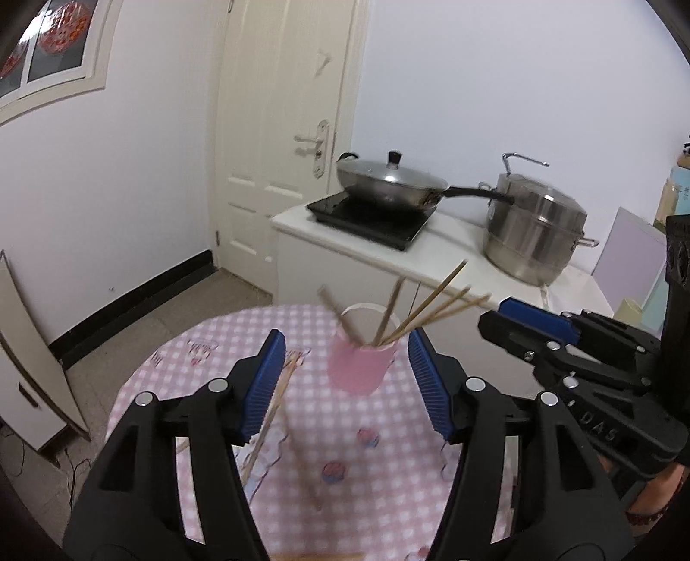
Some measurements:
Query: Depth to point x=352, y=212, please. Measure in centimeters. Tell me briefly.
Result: Point x=352, y=212 is at a depth of 66.7 cm.
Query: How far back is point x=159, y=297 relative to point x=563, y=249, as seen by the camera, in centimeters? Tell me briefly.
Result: The camera's distance to point x=159, y=297 is greater than its distance to point x=563, y=249 by 88.9 cm.
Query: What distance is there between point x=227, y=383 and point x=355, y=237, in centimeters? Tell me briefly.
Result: Taking depth into account, point x=227, y=383 and point x=355, y=237 are 57.3 cm apart.
